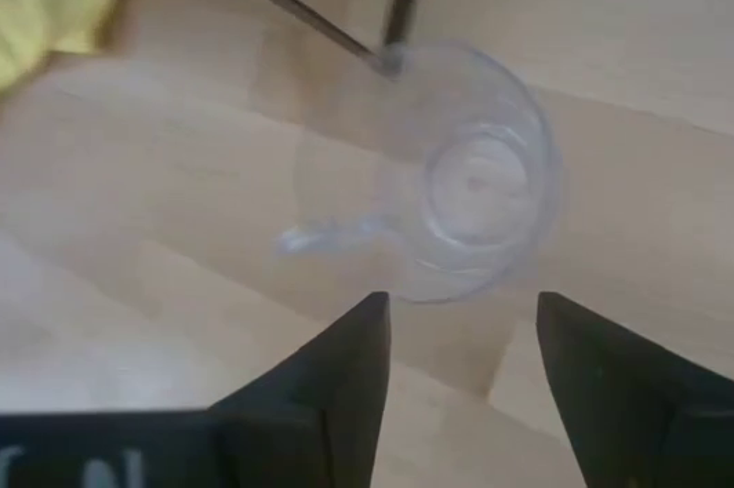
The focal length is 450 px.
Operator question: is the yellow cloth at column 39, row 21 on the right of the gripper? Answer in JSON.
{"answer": false}
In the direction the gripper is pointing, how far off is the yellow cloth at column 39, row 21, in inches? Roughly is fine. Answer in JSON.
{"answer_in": 8}
